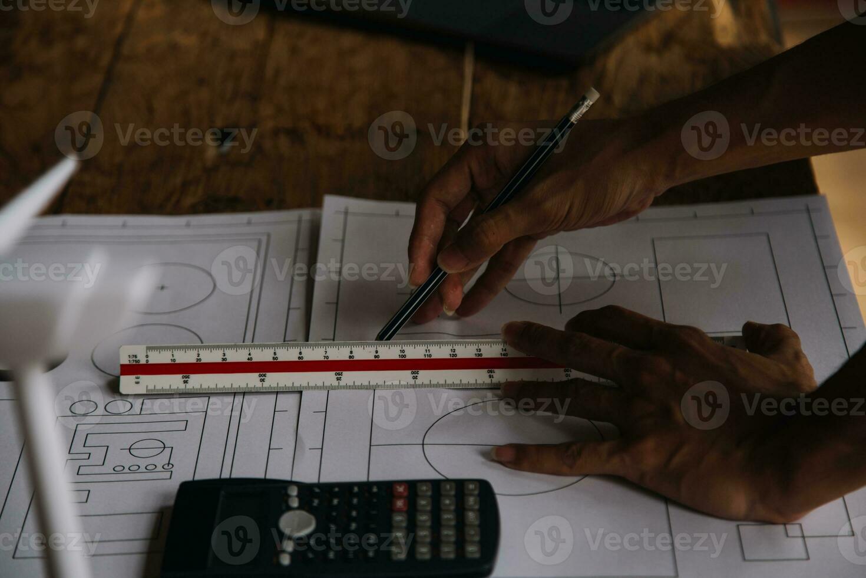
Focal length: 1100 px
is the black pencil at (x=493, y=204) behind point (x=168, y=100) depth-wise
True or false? false
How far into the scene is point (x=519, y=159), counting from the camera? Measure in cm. About 57.2 centimeters.
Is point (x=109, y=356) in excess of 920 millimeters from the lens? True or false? false
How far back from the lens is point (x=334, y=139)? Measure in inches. Around 26.0 inches.
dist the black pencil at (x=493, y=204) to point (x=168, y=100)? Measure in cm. approx 24.1 centimeters
